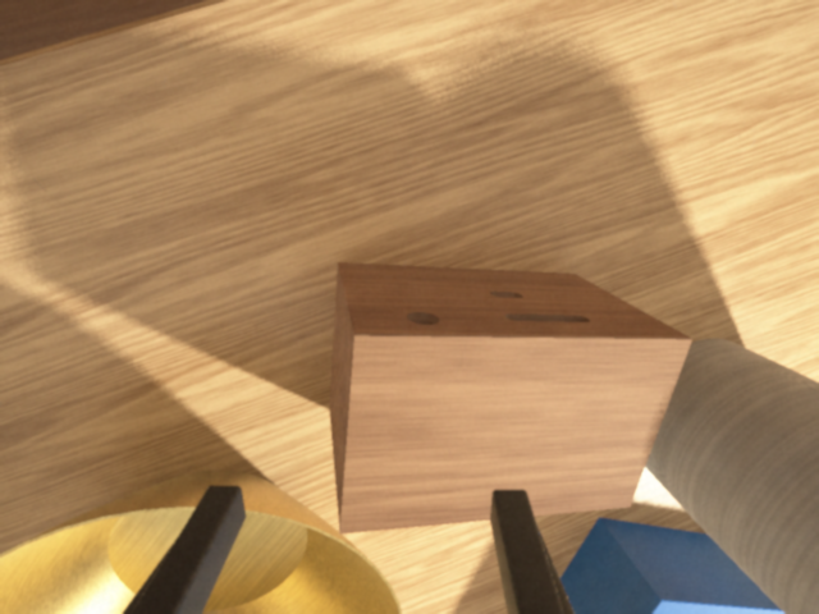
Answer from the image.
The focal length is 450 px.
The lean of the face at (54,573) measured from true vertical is 34°.
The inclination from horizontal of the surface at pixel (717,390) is 89°.
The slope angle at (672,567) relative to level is 90°.
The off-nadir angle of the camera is 25°.
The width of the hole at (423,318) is 10 mm.
